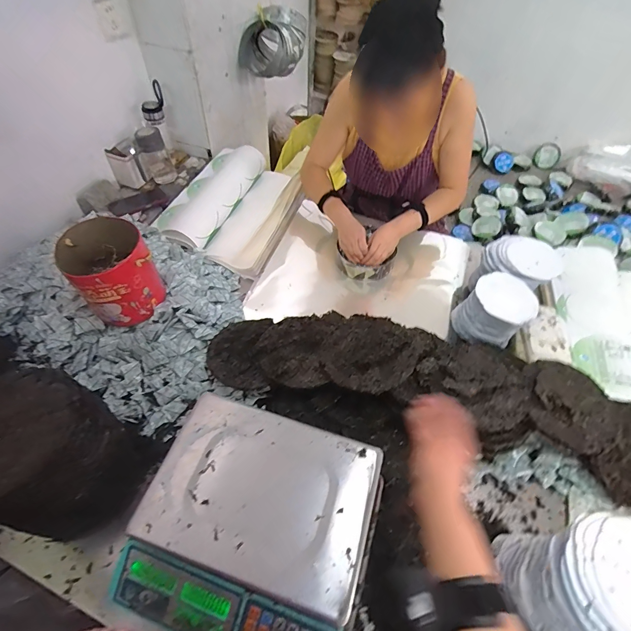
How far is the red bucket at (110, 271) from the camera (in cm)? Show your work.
Edge pixels: (74, 224), (151, 316)
True size: about 26.3 cm
Size in pixels = sqrt((151 - 74)^2 + (316 - 224)^2) = 120 px
Focal length: about 360 px
Distance = focal length * true size / size in pixels = 360 * 26.3 / 120 = 78.9 cm
